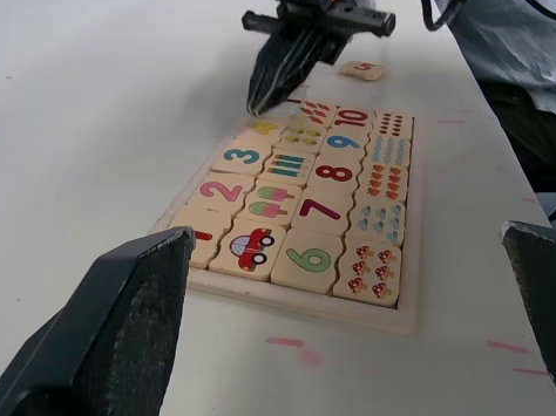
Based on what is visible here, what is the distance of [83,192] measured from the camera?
254 millimetres

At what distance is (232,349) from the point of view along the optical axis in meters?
0.178

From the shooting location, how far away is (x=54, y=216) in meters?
0.238

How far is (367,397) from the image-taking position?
0.163 m

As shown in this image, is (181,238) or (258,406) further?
(258,406)

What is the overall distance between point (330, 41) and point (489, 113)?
137mm

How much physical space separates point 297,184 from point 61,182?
131mm

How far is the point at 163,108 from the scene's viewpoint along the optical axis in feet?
1.101

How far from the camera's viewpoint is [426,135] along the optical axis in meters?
0.316

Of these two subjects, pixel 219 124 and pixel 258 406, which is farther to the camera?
pixel 219 124

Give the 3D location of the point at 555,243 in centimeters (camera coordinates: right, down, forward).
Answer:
(5.0, 0.6, 7.9)

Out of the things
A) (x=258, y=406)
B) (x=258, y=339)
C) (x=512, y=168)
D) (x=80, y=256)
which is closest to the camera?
(x=258, y=406)

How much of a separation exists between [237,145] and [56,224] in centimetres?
11.3

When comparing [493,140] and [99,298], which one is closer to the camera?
[99,298]

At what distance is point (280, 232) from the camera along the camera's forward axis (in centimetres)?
22.7

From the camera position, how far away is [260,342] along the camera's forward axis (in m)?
0.181

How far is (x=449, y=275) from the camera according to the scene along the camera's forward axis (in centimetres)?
21.0

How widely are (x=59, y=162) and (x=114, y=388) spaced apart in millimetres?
243

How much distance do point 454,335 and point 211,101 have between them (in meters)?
0.241

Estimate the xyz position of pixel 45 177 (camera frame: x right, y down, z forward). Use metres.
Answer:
(-0.130, -0.017, 0.265)

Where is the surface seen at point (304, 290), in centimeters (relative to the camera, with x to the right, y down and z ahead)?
(1.2, 3.5, 20.0)

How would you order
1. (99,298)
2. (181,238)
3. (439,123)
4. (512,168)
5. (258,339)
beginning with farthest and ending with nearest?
(439,123), (512,168), (258,339), (181,238), (99,298)

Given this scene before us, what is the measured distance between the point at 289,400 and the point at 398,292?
2.67 inches
